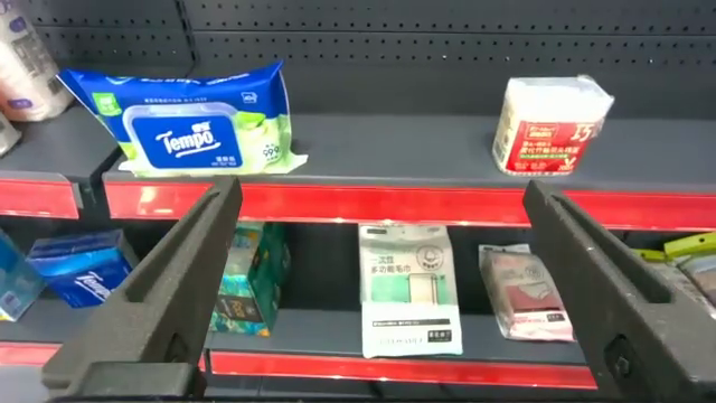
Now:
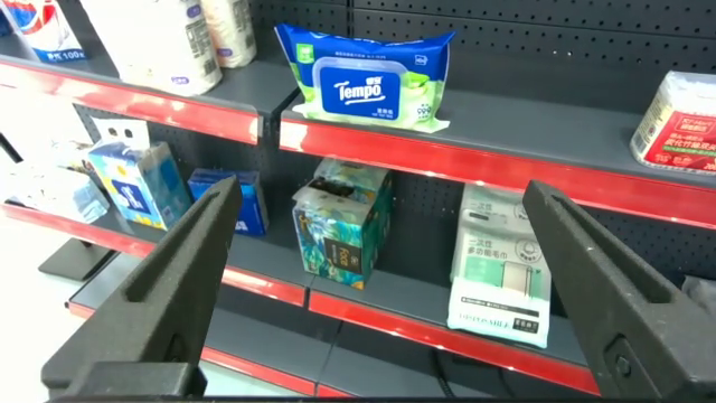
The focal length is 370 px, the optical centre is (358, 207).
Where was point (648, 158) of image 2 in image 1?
[509, 167]
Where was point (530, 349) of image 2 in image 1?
[449, 358]
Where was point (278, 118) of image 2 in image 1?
[100, 182]
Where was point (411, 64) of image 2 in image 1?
[239, 103]
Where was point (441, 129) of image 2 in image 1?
[298, 166]
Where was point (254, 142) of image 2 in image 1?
[75, 216]
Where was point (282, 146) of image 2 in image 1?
[114, 214]
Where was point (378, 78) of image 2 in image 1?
[206, 124]
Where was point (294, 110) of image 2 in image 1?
[121, 169]
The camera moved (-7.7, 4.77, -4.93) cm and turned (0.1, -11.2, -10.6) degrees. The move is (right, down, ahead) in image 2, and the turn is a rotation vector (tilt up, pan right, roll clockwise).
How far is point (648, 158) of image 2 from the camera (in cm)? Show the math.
Same point in image 1: (509, 167)
Lens distortion: small
With the camera's turn undone = (509, 167) rotated by (-0.1, 11.2, 10.6) degrees = (607, 202)
Shift in y = 202 - 158 = 44 px
Pixels from centre = 202 - 207 = -5 px
Depth = (focal length * move down - pixels from centre * move ahead) / shift = (370 * 4.77 - (-5) * (-4.93)) / 44 = (1764.9 - 24.65) / 44 = 1740.25 / 44 = 39.6 cm
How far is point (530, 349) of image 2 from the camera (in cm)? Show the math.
Same point in image 1: (449, 358)
Lens distortion: small
With the camera's turn undone = (449, 358) rotated by (-0.1, 11.2, 10.6) degrees = (498, 390)
Shift in y = 390 - 349 = 41 px
Pixels from centre = 390 - 207 = 183 px
Depth = (focal length * move down - pixels from centre * move ahead) / shift = (370 * 4.77 - 183 * (-4.93)) / 41 = (1764.9 - (-902.19)) / 41 = 2667.09 / 41 = 65.1 cm
